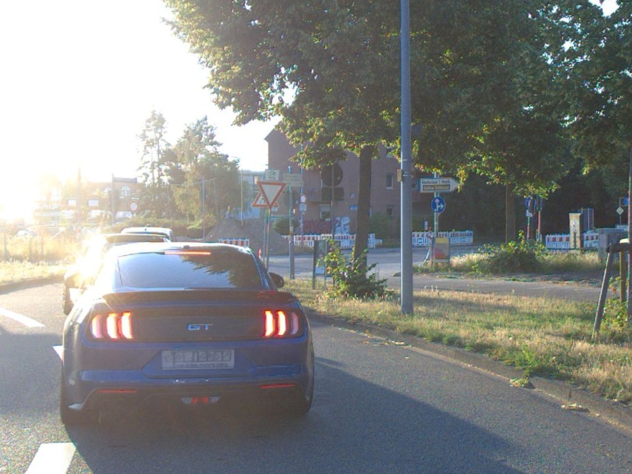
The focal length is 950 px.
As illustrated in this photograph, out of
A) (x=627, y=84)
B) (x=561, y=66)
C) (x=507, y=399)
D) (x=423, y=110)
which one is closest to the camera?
(x=507, y=399)

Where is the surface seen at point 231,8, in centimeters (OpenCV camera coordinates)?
(-167, -436, 1913)

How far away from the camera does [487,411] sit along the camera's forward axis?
7.84 m

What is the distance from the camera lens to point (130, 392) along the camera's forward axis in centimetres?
659

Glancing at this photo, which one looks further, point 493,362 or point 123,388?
point 493,362

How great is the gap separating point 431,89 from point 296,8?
10.2 ft

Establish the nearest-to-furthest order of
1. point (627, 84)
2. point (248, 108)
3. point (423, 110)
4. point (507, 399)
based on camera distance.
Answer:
point (507, 399), point (627, 84), point (423, 110), point (248, 108)

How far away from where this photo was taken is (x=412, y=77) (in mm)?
17654

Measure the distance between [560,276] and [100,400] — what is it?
2104 cm

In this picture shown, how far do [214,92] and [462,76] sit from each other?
240 inches

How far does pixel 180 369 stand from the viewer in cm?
664

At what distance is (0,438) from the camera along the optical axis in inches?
278

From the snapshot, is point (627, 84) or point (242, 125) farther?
point (242, 125)

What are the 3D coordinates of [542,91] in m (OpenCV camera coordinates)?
(3.00, -1.84, 12.36)

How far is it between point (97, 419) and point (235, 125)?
15.2 metres

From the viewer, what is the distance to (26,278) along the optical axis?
28.0 meters

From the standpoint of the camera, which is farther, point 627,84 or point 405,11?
point 405,11

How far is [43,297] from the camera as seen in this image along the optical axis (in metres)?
22.6

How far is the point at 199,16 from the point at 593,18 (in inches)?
369

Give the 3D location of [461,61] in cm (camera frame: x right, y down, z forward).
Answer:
(309, -356, 1993)

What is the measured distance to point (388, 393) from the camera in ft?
28.6

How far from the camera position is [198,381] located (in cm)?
654

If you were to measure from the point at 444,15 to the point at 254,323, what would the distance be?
1292cm
